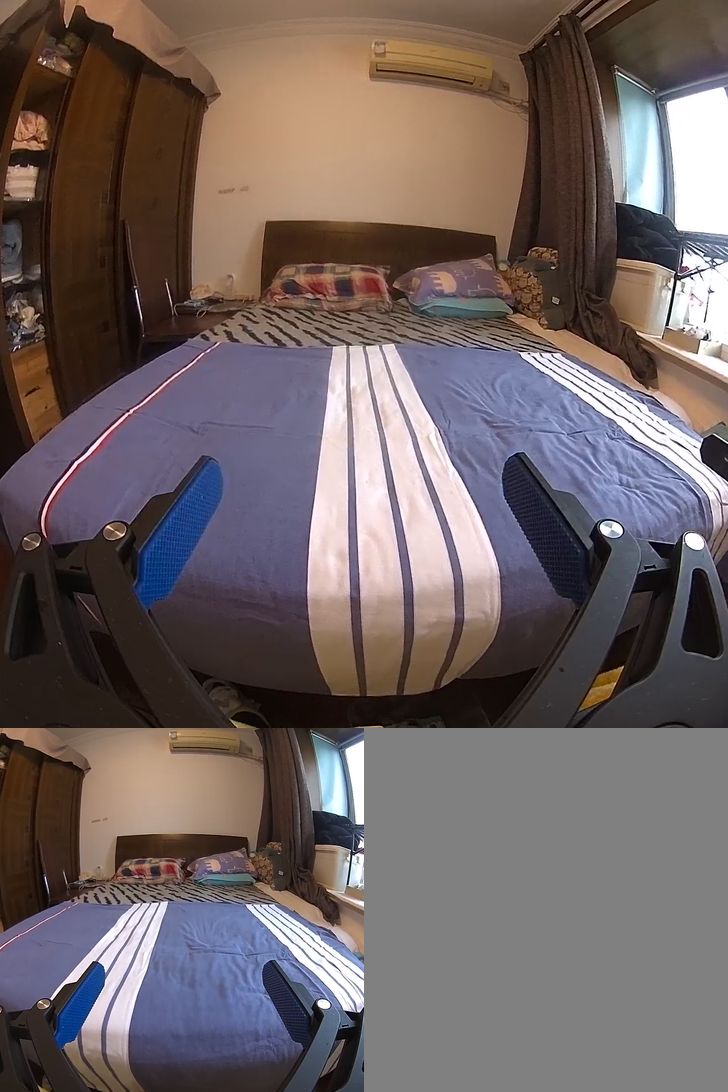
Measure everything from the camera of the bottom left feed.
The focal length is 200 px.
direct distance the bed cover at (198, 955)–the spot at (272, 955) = 23 centimetres
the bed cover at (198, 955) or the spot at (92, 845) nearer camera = the bed cover at (198, 955)
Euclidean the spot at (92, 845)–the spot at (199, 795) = 142 centimetres
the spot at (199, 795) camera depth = 193 centimetres
